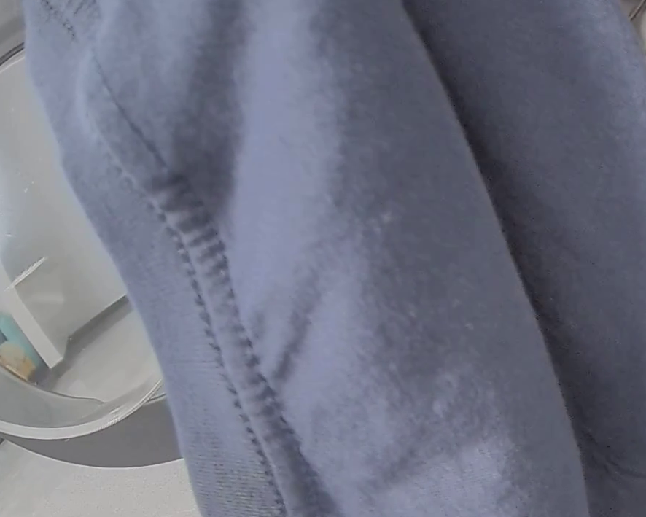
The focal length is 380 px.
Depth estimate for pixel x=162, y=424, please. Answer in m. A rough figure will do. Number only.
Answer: 0.31
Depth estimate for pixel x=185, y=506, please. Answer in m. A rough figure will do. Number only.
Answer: 0.63
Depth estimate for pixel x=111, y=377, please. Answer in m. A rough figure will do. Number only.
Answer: 0.33
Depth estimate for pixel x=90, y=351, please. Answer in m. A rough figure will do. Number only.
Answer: 0.32
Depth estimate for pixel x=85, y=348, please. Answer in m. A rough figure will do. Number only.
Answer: 0.32
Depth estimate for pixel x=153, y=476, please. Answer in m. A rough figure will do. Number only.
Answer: 0.76
